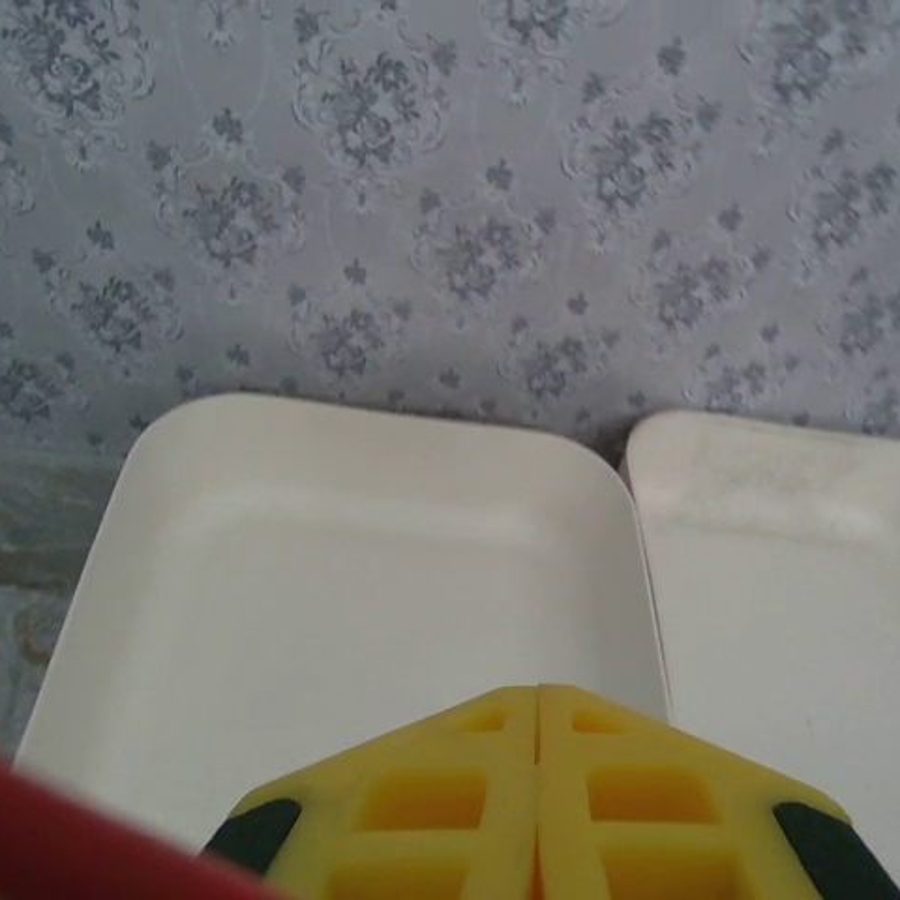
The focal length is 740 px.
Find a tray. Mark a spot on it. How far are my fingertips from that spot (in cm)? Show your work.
Where the fingertips would meet: pixel (535, 728), depth ~ 9.3 cm
Tray: pixel (314, 576), depth ~ 40.7 cm
Forward = object depth - fingertip depth = 40.7 - 9.3 = 31.4 cm
Right of the fingertips ~ -11.8 cm
Down from the fingertips ~ 3.4 cm
Total distance = sqrt(forward**2 + right**2 + down**2) = sqrt(31.4**2 + (-11.8)**2 + 3.4**2) = 33.7 cm
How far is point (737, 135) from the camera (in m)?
0.328
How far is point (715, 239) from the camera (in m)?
0.369
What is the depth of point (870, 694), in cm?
44.6
